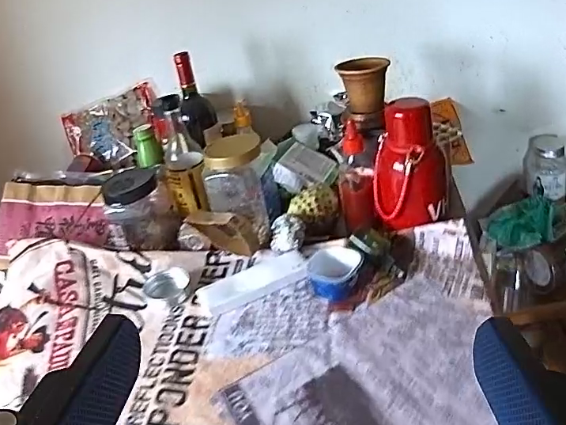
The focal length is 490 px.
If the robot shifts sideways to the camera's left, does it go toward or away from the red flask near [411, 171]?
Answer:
away from
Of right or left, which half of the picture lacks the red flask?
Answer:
left
